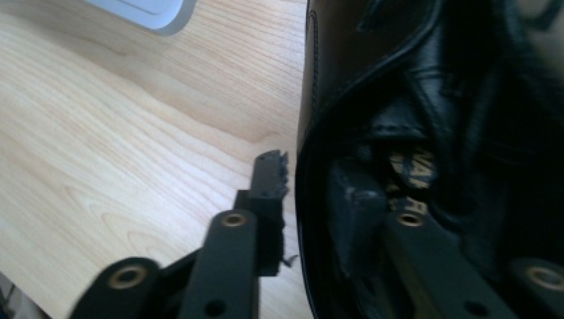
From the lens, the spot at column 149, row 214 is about 22 centimetres away.
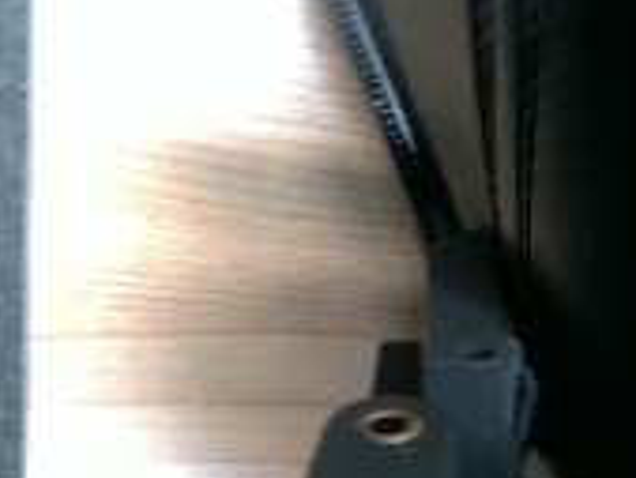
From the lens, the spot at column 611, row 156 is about 7 centimetres away.
